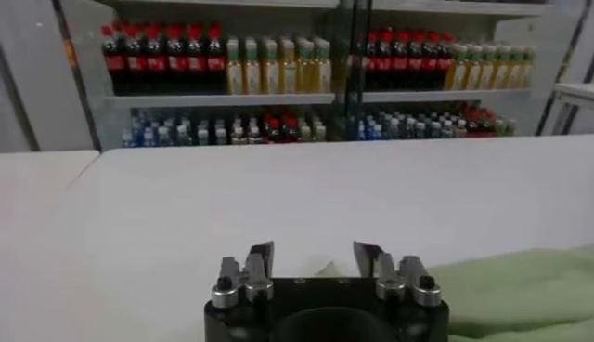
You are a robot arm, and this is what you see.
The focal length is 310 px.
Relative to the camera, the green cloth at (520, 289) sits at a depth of 28.6 cm.
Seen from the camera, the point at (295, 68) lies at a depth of 122.7 cm.
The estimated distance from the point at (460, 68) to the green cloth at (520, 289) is 132.0 cm.
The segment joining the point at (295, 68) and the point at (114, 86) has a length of 69.5 cm.
